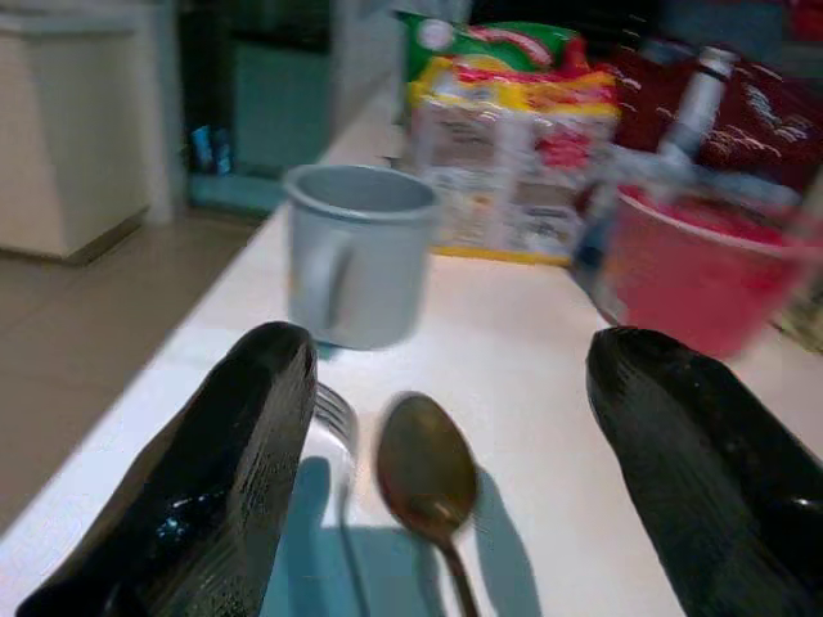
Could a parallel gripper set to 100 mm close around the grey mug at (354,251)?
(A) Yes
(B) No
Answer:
A
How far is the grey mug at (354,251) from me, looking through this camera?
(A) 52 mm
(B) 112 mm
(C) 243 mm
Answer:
C
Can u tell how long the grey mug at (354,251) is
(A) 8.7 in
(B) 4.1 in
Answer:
B
